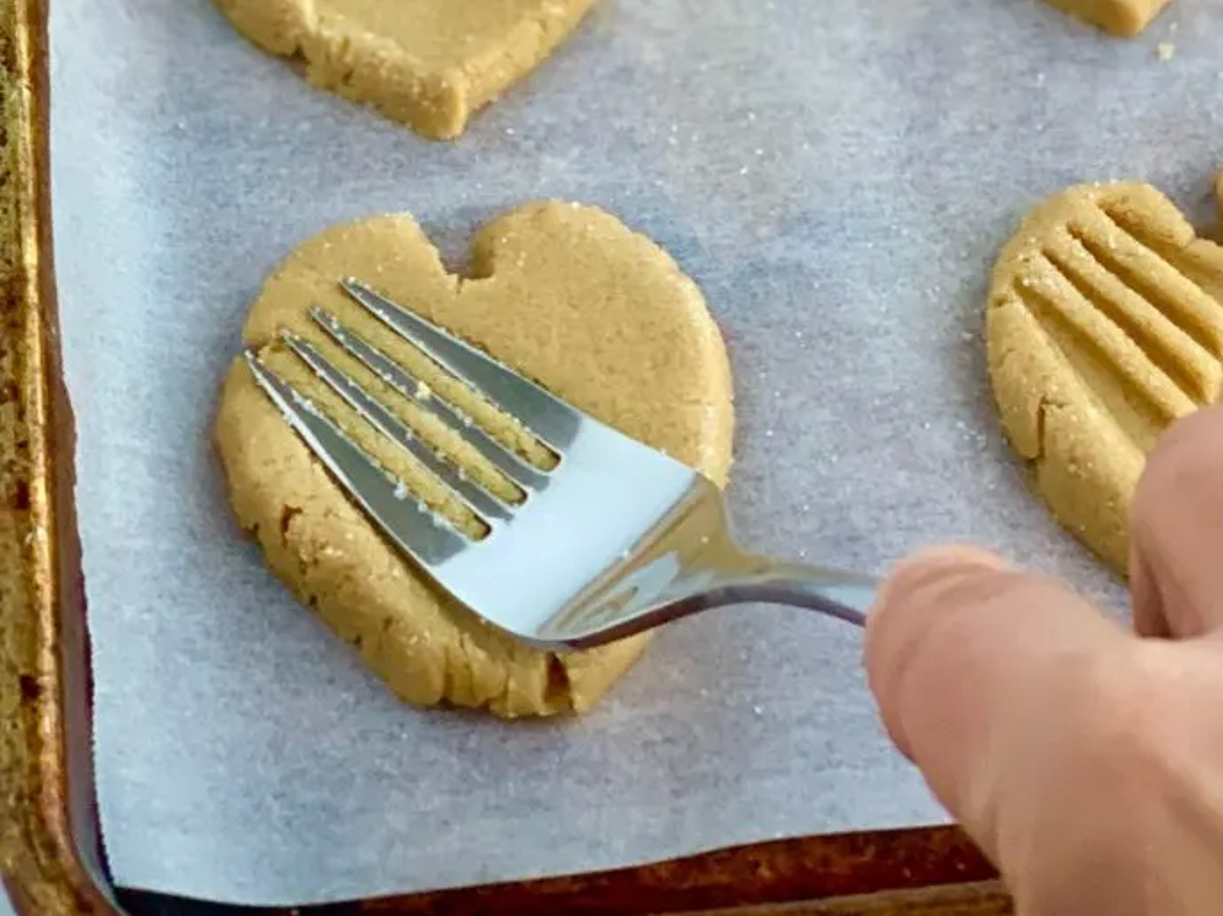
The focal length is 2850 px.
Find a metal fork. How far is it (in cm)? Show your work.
Location: (556, 513)
Edges: (245, 355), (856, 623)
Size in pixels = sqrt((856 - 245)**2 + (623 - 355)**2) = 667 px
Actual size ~ 8.2 cm
Depth = focal length * actual size / size in pixels = 2850 * 8.2 / 667 = 35.0 cm
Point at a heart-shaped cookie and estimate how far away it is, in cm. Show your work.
Location: (528, 323)
Edges: (323, 618), (625, 229)
Size in pixels = sqrt((625 - 323)**2 + (618 - 229)**2) = 492 px
Actual size ~ 6.4 cm
Depth = focal length * actual size / size in pixels = 2850 * 6.4 / 492 = 37.1 cm
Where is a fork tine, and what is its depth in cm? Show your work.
Location: (476, 370)
Edges: (345, 281), (575, 435)
Size in pixels = sqrt((575 - 345)**2 + (435 - 281)**2) = 277 px
Actual size ~ 3.5 cm
Depth = focal length * actual size / size in pixels = 2850 * 3.5 / 277 = 36.0 cm
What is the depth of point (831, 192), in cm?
39.3
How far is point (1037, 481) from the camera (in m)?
0.370
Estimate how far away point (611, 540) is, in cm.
34.8
